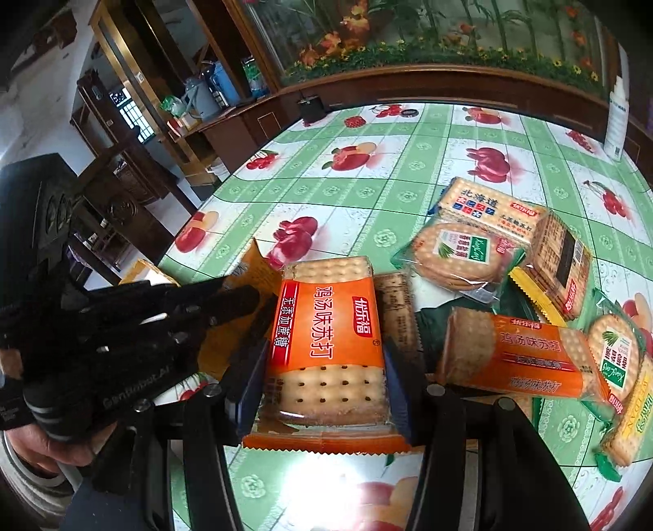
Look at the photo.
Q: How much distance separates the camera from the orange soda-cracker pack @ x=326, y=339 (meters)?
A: 0.115 m from the camera.
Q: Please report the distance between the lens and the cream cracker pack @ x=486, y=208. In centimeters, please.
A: The camera is 19.2 cm from the cream cracker pack @ x=486, y=208.
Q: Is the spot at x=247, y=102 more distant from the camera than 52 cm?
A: Yep
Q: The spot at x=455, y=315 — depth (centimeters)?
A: It's roughly 14.5 cm from the lens.
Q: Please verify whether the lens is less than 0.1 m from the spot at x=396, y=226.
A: Nope
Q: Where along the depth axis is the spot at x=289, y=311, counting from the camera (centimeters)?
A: Looks like 13.0 cm.
